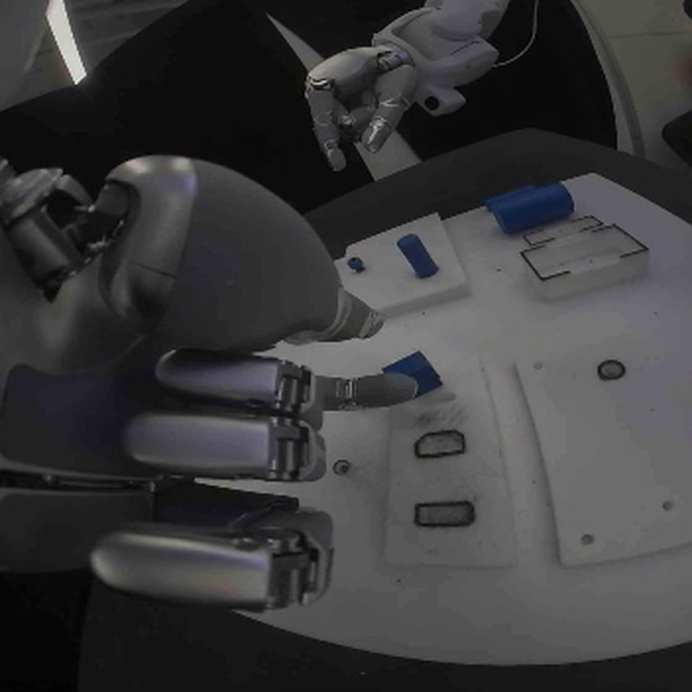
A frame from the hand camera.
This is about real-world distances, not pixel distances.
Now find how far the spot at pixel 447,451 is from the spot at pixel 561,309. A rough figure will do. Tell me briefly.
Close to 112 mm.
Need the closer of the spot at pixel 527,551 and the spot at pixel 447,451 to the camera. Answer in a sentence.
It's the spot at pixel 527,551.
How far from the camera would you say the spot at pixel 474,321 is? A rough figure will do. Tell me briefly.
Approximately 186 mm.
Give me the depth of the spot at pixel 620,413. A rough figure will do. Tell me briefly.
Depth: 99 mm.
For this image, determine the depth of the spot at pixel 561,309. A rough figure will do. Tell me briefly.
Somewhere near 157 mm.
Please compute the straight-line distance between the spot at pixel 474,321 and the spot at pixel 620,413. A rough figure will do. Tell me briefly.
Just about 105 mm.
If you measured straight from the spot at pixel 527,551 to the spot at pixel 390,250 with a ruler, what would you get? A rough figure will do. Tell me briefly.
About 275 mm.
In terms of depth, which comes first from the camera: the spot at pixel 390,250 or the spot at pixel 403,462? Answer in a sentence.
The spot at pixel 403,462 is closest.
